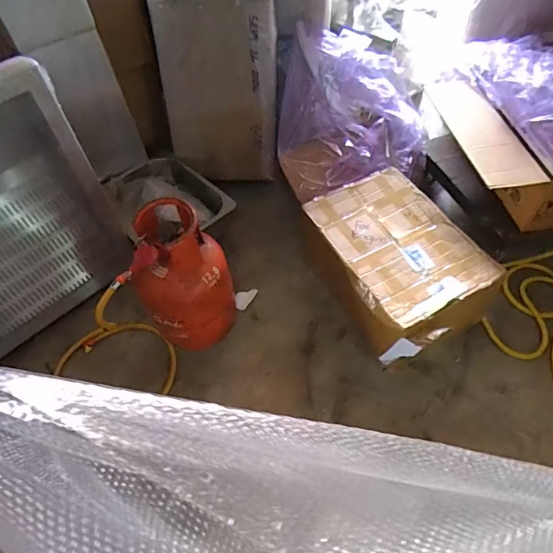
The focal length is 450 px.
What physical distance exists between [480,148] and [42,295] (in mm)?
1601

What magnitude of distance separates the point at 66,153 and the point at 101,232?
32.4 cm

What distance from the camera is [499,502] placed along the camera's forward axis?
2.055 ft

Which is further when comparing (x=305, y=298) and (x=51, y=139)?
(x=305, y=298)

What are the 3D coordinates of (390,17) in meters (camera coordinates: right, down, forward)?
(0.532, -1.203, 2.088)

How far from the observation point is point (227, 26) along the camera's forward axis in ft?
5.494

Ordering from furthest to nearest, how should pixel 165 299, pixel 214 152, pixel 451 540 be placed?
pixel 214 152 → pixel 165 299 → pixel 451 540

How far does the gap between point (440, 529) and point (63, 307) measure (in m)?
1.529

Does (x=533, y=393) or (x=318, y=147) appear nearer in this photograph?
(x=533, y=393)

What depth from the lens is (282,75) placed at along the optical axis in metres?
1.754

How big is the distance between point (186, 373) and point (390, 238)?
0.819 m

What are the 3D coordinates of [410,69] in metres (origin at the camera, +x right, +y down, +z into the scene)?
(0.653, -1.006, 2.188)

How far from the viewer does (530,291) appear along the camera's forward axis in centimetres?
162.7

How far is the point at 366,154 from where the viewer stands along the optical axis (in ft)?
5.498

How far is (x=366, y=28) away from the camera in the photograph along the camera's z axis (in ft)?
6.722

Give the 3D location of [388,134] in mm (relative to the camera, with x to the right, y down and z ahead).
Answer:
(440, -559, 1762)

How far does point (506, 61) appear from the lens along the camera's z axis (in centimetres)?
153.8

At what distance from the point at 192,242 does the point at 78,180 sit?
22.87 inches

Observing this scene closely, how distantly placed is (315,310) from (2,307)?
1.071 metres

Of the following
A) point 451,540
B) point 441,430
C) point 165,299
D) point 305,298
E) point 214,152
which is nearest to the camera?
point 451,540

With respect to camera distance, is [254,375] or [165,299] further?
[254,375]

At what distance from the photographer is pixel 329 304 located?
1617 mm

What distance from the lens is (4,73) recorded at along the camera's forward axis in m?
1.137
